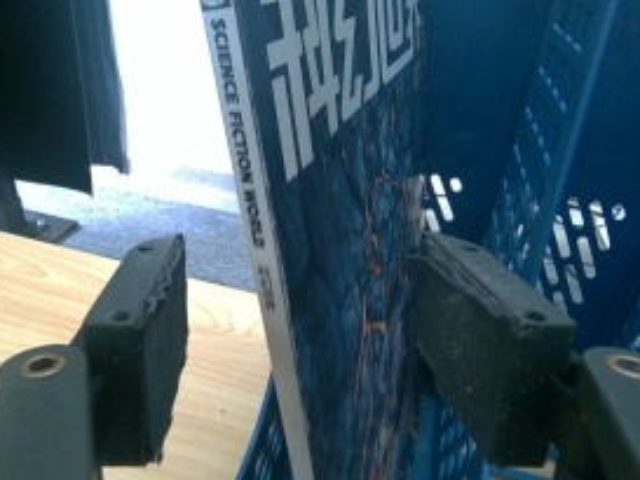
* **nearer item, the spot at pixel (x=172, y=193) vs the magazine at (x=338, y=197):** The magazine at (x=338, y=197).
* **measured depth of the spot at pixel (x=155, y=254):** 3.5 inches.
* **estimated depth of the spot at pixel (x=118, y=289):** 3.0 inches.
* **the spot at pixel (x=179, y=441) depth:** 11.2 inches.
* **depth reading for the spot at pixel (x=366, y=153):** 6.6 inches.
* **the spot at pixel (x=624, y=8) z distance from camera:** 9.3 inches.
